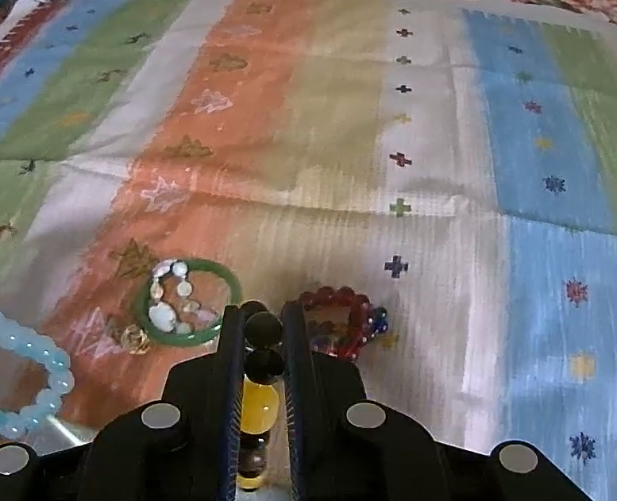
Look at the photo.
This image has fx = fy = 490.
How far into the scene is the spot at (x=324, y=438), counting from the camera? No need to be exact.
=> 8cm.
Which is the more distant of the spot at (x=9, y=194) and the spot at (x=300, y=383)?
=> The spot at (x=9, y=194).
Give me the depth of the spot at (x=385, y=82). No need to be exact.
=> 47cm.
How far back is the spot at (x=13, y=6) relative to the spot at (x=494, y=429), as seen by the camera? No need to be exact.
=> 38cm.
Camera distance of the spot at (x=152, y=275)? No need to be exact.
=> 34cm.
